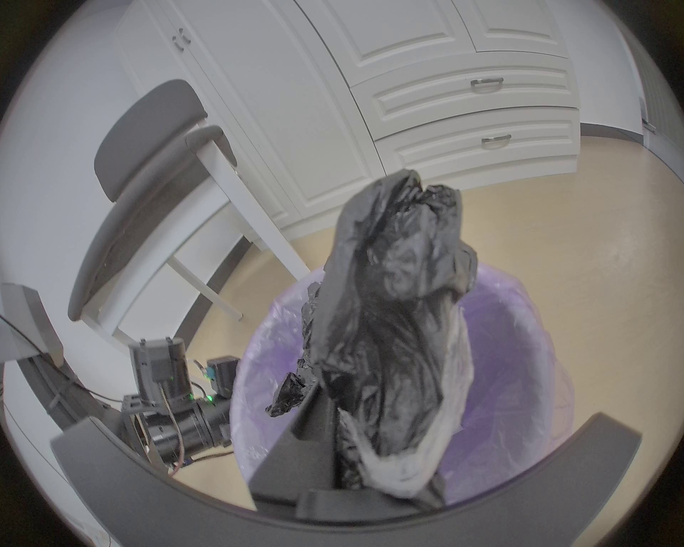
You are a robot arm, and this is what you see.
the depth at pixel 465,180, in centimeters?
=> That's 54.6 centimetres.
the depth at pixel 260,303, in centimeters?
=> That's 67.2 centimetres.
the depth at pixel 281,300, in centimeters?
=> That's 18.8 centimetres.
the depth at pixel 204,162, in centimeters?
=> That's 16.0 centimetres.
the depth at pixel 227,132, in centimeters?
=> That's 53.1 centimetres.
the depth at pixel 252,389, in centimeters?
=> That's 14.1 centimetres.
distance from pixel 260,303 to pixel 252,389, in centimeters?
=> Approximately 57.9 centimetres.
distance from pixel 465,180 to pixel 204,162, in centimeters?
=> 74.5 centimetres or so.
